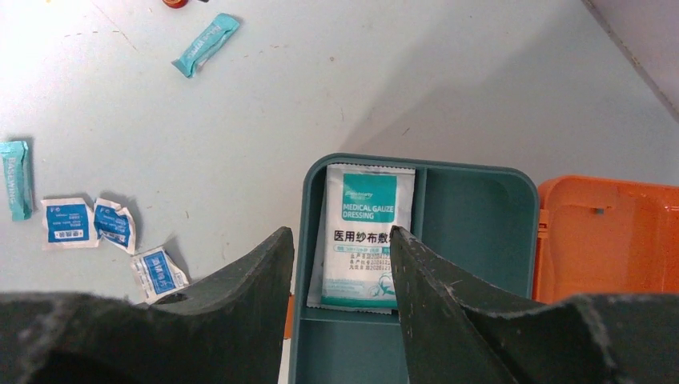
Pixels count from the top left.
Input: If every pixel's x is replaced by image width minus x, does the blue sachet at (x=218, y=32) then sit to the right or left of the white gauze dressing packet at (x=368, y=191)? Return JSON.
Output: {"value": "right"}
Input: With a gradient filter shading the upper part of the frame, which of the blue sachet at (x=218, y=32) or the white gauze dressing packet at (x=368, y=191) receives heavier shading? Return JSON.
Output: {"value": "the blue sachet"}
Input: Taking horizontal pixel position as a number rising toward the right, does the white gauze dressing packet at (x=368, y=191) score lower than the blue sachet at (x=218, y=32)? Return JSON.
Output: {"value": "no"}
